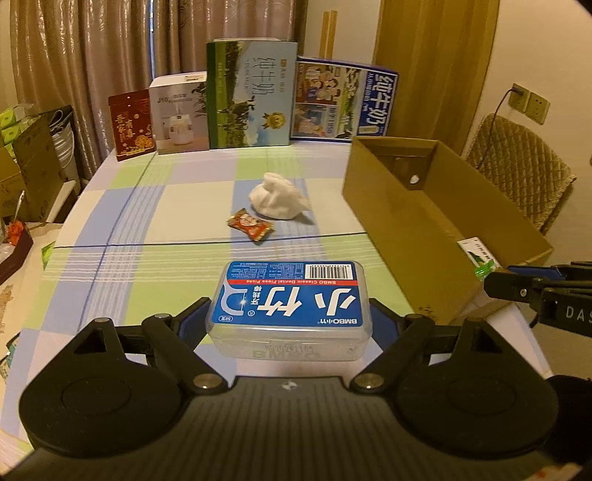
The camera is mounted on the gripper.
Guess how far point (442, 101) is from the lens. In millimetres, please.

about 749 mm

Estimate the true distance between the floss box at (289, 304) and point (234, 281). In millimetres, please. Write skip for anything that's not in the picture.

about 32 mm

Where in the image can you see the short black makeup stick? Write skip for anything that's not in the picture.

skip

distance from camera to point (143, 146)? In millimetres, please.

about 572 mm

